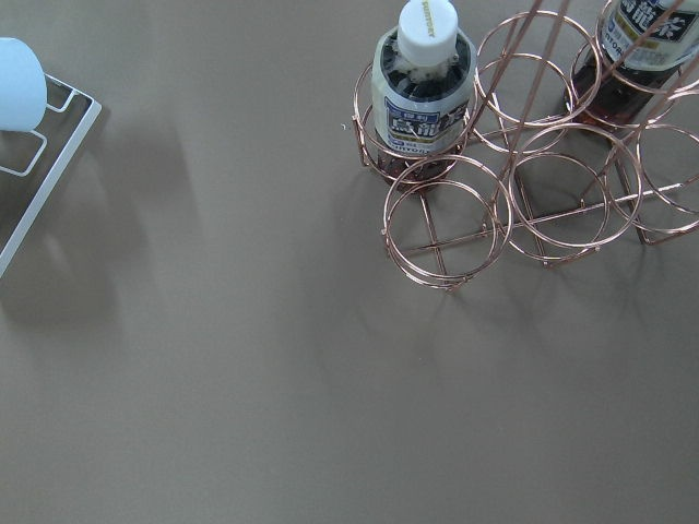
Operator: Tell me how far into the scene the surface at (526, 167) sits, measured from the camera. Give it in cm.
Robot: 46.8 cm
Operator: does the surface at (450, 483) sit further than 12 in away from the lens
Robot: Yes
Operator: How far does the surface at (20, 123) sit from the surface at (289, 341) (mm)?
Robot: 294 mm
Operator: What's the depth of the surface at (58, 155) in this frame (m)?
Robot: 0.509 m
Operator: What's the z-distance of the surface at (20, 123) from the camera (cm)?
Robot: 42.5 cm
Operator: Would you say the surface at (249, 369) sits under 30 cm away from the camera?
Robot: No
